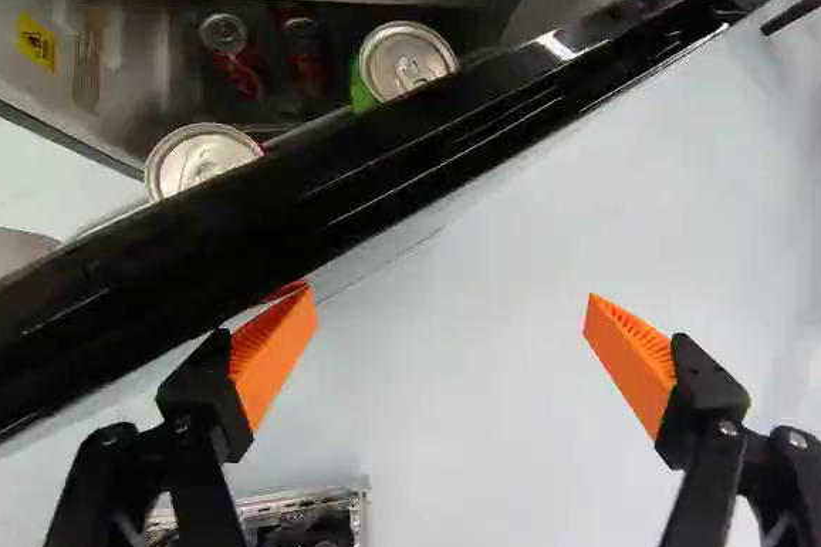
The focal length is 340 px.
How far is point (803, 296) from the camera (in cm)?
125.4
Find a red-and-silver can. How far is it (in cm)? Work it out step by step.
Location: (223, 31)
Opposite edges: (218, 66), (253, 48)
Apparent size = sqrt((253 - 218)^2 + (66 - 48)^2) = 39 px
Actual size ≈ 4.7 cm
Depth = focal length * actual size / apparent size = 340 * 4.7 / 39 = 41.0 cm
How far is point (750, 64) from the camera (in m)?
1.368
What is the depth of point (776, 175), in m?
1.312
